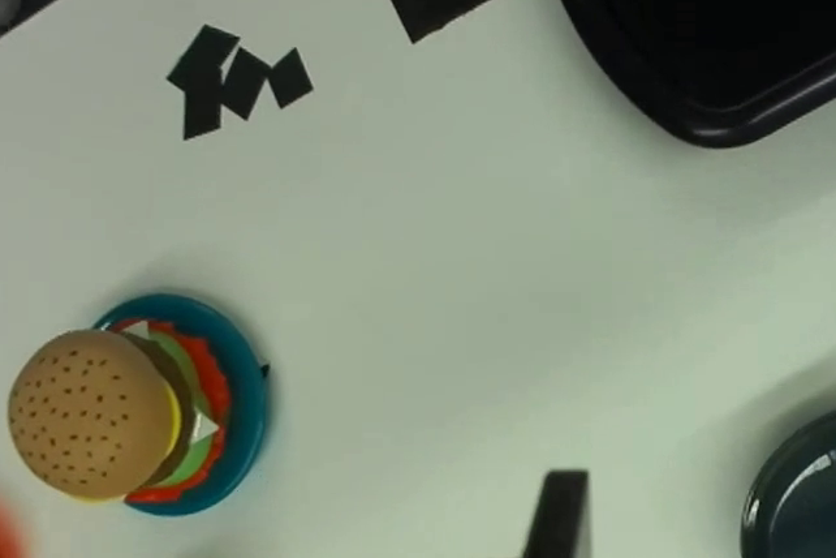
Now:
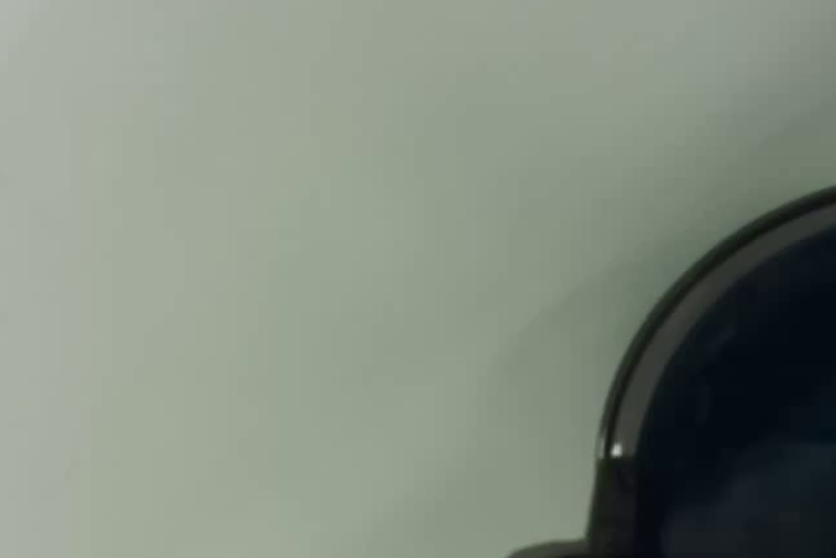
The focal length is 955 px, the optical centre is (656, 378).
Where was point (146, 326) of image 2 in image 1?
[455, 404]
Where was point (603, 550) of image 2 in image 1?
on the gripper
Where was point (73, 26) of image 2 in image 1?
[432, 232]
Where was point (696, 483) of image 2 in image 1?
[779, 518]
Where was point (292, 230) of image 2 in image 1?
[553, 360]
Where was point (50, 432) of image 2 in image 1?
[384, 459]
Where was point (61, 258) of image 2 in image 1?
[406, 360]
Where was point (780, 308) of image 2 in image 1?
[829, 437]
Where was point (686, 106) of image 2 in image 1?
[781, 322]
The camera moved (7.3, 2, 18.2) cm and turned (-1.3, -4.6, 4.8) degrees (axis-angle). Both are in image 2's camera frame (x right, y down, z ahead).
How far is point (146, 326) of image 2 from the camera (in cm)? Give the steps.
Same point in image 1: (455, 404)
Lens distortion: small
With the camera's turn undone = (455, 404) rotated by (1.3, 4.6, -4.8) degrees = (536, 395)
Disparity in x = 536 − 146 = 390 px
Pixels from centre = 536 − 656 = -120 px
Depth = (focal length × move right − pixels from centre × move ahead) ÷ disparity = (955 × 7.3 − (-120) × 18.2) ÷ 390 = (6971.5 − (-2184)) ÷ 390 = 9155.5 ÷ 390 = 23.5 cm
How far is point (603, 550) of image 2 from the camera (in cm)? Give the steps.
Same point in image 1: it moves with the camera, so can't triangulate
Estimated depth ≈ 12.8 cm
